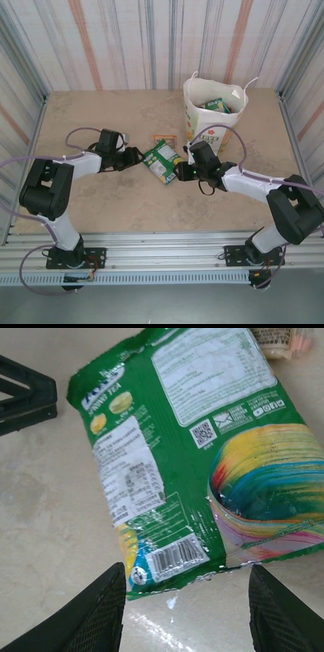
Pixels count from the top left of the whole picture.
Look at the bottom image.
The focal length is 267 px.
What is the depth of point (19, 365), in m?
0.153
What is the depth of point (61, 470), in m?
0.225
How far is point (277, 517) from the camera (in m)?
0.129
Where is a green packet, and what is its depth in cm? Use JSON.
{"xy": [201, 449], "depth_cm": 14.1}
